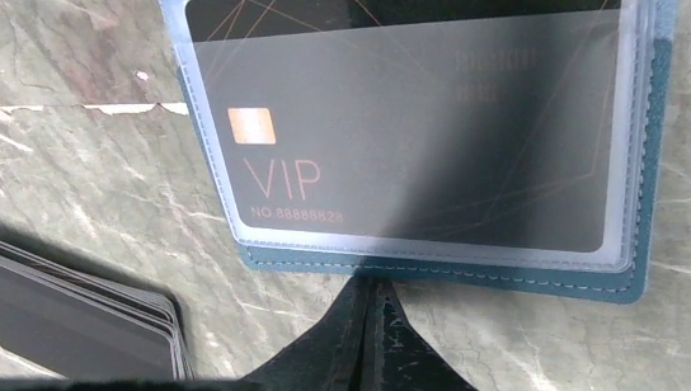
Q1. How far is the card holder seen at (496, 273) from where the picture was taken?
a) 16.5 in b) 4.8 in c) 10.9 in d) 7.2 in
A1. b)

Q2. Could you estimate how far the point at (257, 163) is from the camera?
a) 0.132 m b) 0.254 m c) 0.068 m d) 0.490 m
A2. a)

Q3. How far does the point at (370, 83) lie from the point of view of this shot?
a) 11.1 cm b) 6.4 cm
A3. a)

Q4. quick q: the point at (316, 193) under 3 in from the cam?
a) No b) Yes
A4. a)

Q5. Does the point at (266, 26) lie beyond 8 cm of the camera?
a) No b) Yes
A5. b)

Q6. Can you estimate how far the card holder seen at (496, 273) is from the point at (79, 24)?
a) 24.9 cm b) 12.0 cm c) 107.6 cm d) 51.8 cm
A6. b)

